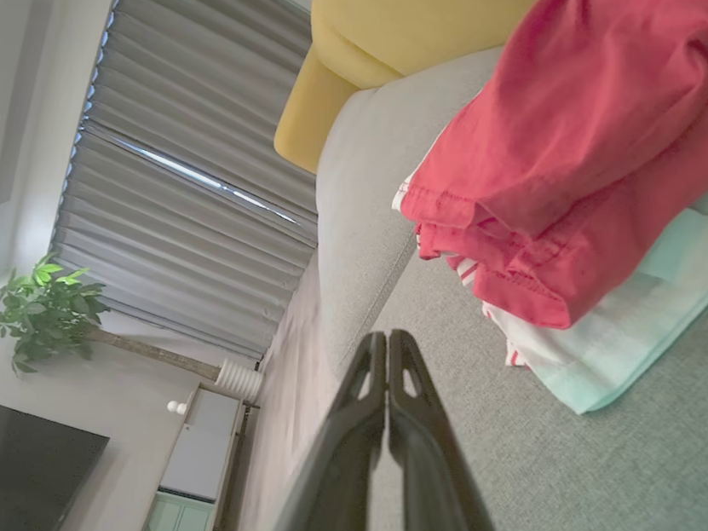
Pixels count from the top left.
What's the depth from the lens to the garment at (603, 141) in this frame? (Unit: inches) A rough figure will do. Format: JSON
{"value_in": 5}

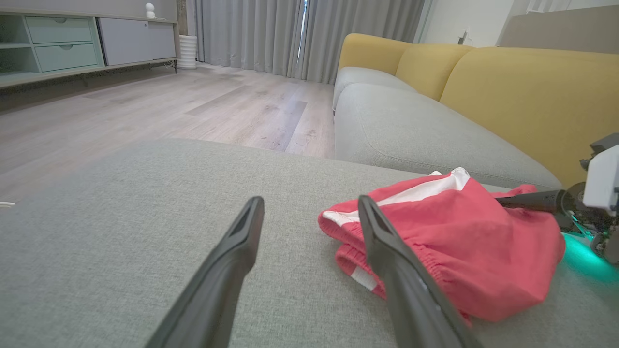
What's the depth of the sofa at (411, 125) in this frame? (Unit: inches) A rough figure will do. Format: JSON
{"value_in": 27}

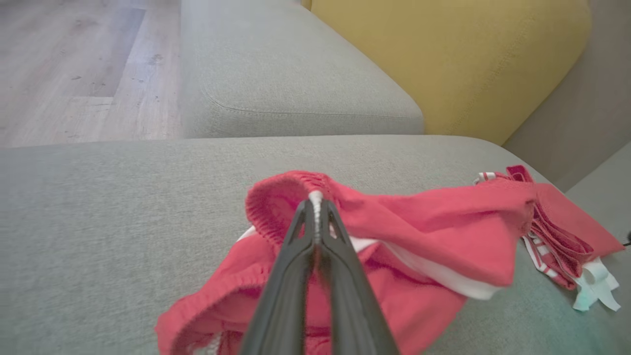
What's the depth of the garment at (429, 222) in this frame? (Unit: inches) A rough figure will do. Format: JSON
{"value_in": 6}

